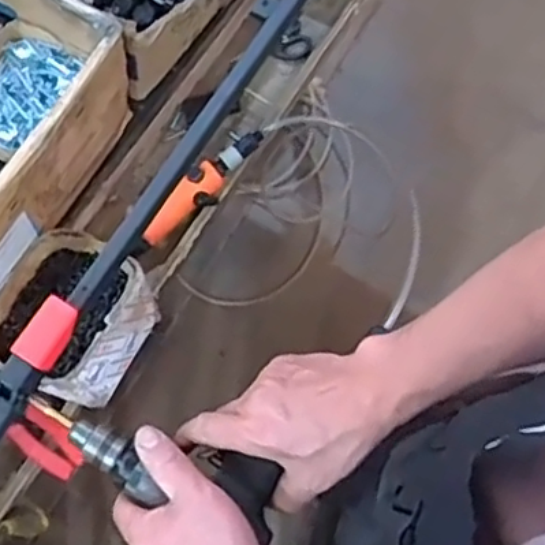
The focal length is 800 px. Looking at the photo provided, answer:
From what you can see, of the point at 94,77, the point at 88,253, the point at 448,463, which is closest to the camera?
the point at 448,463

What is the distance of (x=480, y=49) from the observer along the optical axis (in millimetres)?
1853

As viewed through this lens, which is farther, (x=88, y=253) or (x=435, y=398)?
(x=88, y=253)

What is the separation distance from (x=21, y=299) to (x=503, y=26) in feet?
4.591

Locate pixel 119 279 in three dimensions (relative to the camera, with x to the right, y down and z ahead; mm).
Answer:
(-166, 7, 863)

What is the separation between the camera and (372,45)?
1.797m

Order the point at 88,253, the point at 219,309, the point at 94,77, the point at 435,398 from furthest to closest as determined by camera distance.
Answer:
the point at 219,309 → the point at 88,253 → the point at 94,77 → the point at 435,398

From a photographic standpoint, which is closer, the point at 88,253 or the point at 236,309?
the point at 88,253

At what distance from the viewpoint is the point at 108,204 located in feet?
3.172

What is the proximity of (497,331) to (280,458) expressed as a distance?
181 mm

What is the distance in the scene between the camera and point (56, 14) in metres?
0.829

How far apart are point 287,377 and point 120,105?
1.418ft

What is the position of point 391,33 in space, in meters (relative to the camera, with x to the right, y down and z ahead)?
(0.266, -0.539, 1.798)

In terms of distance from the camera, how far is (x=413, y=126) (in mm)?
1887

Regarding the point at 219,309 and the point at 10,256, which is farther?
the point at 219,309

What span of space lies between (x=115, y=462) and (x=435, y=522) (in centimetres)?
25.3

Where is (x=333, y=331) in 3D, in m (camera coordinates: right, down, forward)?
(0.118, 0.113, 1.623)

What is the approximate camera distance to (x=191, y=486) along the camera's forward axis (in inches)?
22.89

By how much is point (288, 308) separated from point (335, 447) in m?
1.023

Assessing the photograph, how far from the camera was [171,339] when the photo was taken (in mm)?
1586

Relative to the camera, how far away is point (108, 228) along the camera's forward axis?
0.975 meters

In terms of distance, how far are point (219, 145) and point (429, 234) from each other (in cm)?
71.8

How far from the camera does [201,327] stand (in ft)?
5.218
